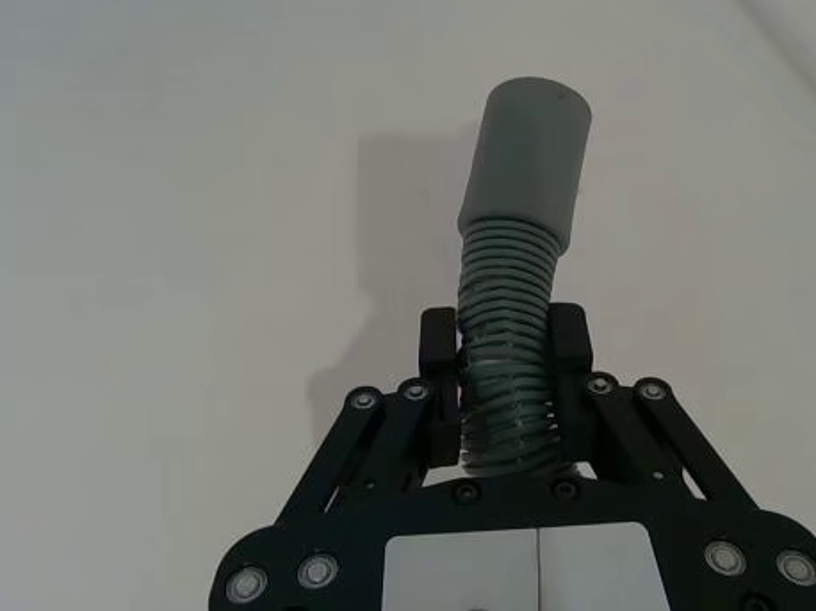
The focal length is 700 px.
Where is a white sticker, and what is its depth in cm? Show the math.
Location: (562, 606)
Opposite edges: (383, 604), (667, 604)
Apparent span = 667 - 383 = 284 px
Physical span ≈ 3.9 cm
Depth = focal length · physical span / apparent span = 700 · 3.9 / 284 = 9.6 cm
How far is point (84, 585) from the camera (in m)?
0.163
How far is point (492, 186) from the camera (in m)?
0.159
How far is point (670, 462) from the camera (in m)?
0.134
